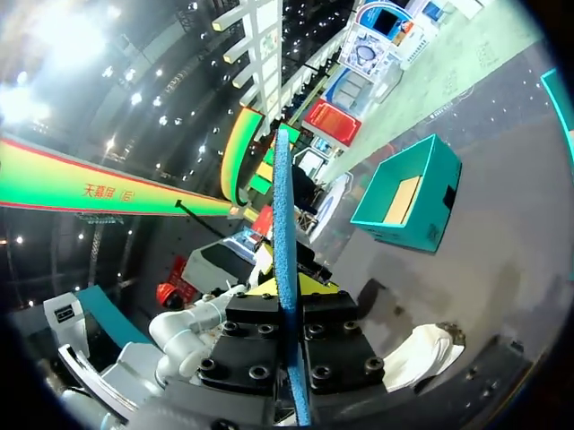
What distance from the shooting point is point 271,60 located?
5.979 metres

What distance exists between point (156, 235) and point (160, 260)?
44.11 inches

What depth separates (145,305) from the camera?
567.1 centimetres

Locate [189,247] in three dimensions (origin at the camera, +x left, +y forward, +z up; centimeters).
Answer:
(434.4, 719.4, -177.9)

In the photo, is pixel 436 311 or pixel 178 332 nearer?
pixel 436 311

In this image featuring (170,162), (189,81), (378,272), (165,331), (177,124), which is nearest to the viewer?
(165,331)

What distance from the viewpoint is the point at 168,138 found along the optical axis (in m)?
5.096

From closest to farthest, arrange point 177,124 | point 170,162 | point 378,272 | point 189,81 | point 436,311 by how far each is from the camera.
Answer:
point 436,311 < point 378,272 < point 189,81 < point 177,124 < point 170,162

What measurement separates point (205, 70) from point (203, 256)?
5.853 meters

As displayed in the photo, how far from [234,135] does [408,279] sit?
26.076ft

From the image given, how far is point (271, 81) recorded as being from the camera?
6.985m

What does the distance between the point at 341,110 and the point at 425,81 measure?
4382 millimetres

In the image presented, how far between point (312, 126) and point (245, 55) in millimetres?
4012

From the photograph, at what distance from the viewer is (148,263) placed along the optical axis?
6440 mm

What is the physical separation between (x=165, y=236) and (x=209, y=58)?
7315 mm

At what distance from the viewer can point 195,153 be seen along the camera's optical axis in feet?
21.859

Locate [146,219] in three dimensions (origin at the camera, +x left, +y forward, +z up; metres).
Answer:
(5.687, 5.904, -0.505)

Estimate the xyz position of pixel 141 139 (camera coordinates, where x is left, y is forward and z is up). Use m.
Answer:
(4.521, 4.152, 2.022)

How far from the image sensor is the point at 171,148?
5496 millimetres

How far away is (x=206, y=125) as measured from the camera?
20.652 ft

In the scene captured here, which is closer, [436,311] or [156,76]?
[436,311]

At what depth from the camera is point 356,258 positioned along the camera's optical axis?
0.805 meters
